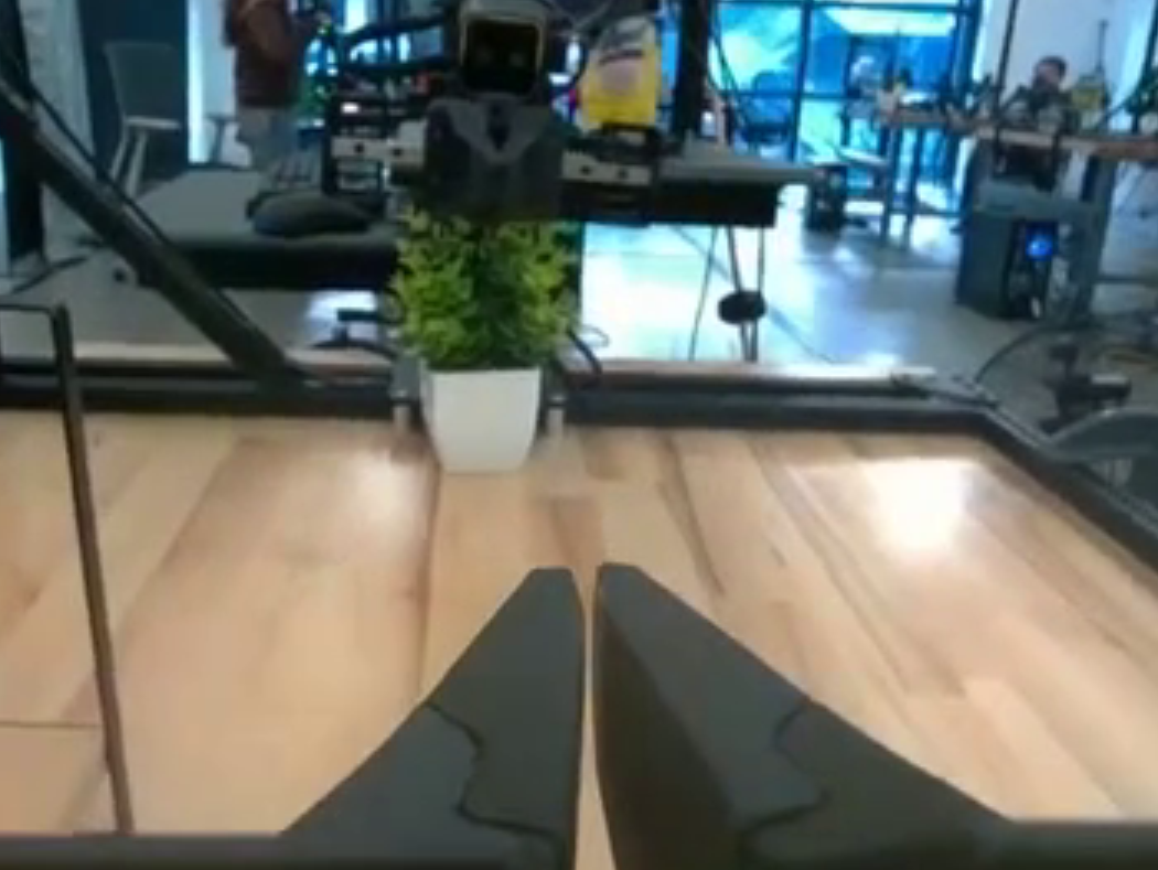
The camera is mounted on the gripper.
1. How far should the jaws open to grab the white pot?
2.8 in
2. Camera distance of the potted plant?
25.9 in
